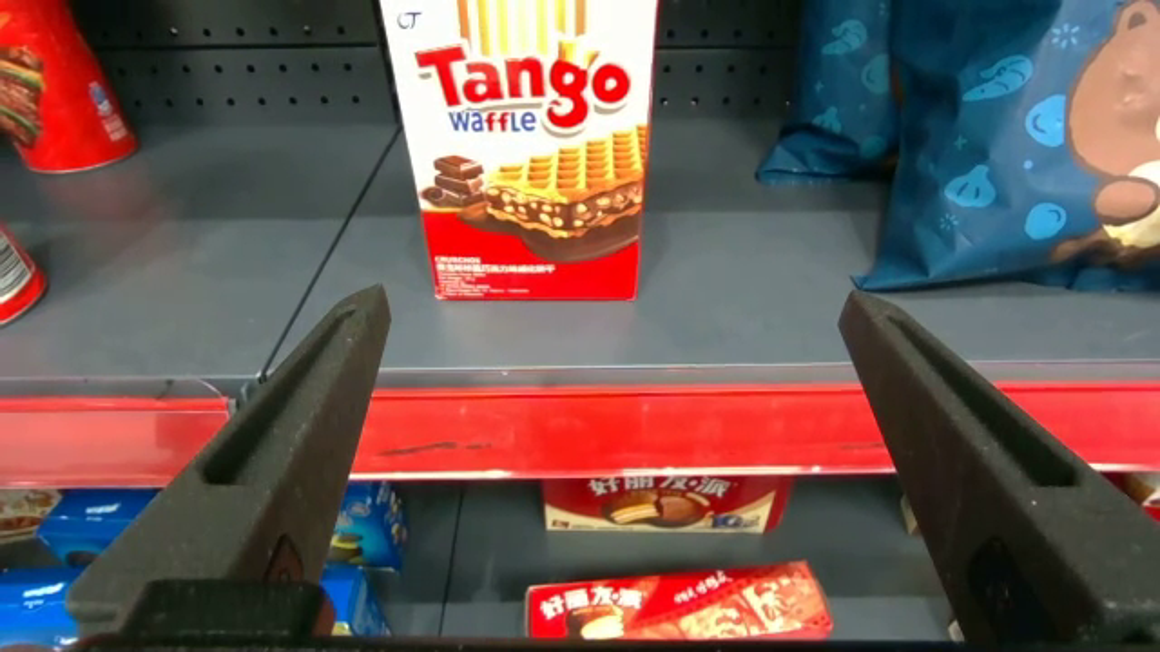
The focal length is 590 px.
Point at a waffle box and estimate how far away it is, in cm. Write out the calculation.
Position in the image: (526, 147)
Opposite edges: (408, 150), (647, 150)
Size in the image = 647 - 408 = 239 px
True size ≈ 10.6 cm
Distance = focal length · true size / size in the image = 590 · 10.6 / 239 = 26.2 cm
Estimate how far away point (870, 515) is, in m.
0.664
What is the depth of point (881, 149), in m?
0.380
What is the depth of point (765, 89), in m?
0.489
